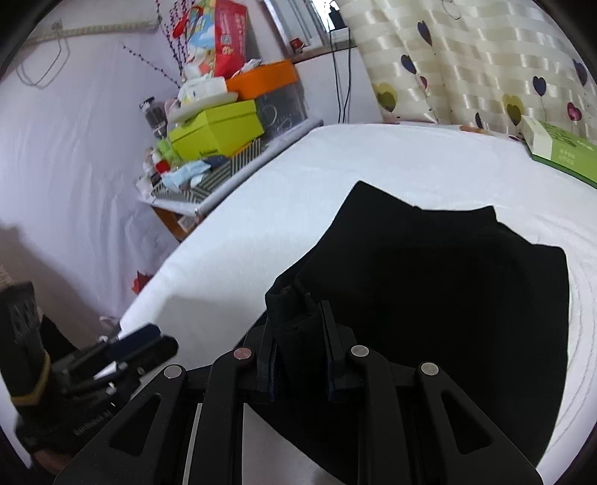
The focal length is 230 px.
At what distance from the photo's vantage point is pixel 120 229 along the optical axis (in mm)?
836

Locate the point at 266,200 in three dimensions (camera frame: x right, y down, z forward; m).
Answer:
(-0.042, -0.071, 0.318)

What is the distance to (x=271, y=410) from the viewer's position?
0.118 m

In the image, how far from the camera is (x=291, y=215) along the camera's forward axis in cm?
27.2

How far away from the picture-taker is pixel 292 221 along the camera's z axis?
0.862 feet

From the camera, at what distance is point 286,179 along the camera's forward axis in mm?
345

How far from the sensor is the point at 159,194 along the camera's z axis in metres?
0.588

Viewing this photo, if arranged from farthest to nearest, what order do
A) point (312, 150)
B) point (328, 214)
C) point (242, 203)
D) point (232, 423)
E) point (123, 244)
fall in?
point (123, 244) > point (312, 150) > point (242, 203) > point (328, 214) > point (232, 423)

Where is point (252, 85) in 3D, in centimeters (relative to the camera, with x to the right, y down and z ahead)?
(-11.3, -42.0, 46.6)

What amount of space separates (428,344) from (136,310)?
1.091 ft

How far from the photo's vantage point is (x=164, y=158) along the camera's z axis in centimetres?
56.0

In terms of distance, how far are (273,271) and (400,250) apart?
0.120 metres

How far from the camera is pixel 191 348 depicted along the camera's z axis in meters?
0.183

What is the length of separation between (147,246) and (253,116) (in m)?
0.834

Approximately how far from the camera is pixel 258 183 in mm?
370

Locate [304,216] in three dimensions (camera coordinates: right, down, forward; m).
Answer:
(0.009, -0.039, 0.261)

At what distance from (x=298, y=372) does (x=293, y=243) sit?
0.164m

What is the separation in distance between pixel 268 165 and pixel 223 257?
0.769 feet

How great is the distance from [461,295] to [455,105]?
1.477 feet

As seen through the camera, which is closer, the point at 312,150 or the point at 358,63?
the point at 312,150

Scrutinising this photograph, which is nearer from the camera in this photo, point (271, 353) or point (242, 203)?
point (271, 353)

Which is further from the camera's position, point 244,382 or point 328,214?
point 328,214

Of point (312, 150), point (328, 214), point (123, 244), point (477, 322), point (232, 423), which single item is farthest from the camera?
point (123, 244)
